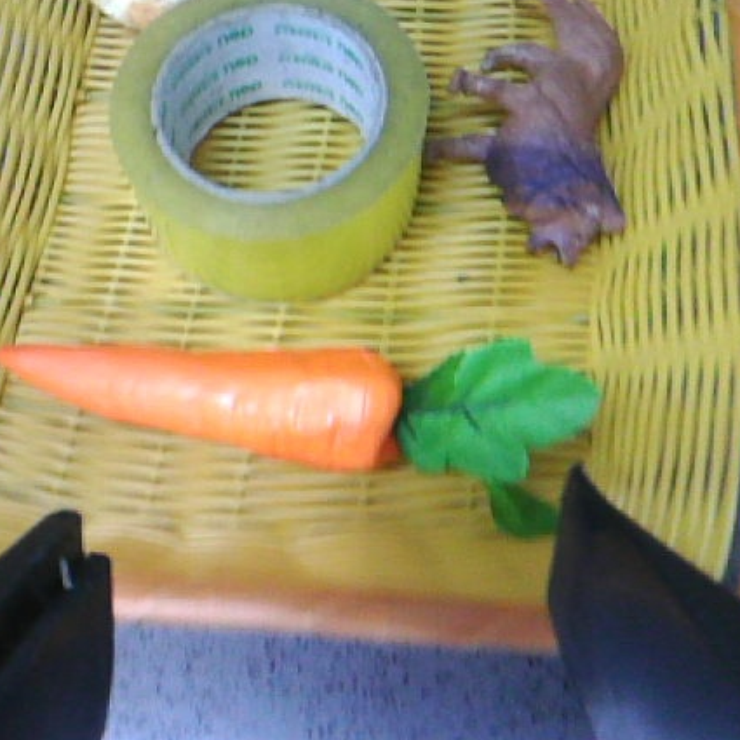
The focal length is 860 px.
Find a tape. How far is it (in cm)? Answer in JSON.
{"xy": [253, 39], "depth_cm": 32.3}
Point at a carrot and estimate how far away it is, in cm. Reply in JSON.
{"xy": [319, 408], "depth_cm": 26.2}
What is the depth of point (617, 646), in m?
0.094
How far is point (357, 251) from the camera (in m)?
0.299
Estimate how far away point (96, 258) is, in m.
0.329
